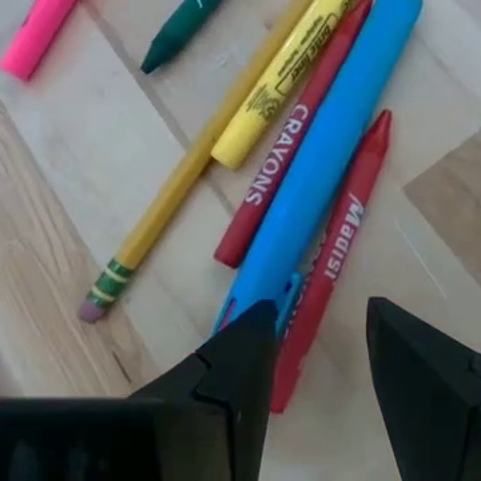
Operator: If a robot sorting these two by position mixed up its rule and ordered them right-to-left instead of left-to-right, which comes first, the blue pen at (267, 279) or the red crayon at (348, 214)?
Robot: The red crayon
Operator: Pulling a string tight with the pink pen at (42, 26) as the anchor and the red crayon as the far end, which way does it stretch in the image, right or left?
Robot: Right
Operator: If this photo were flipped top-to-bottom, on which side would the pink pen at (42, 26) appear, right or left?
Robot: Left
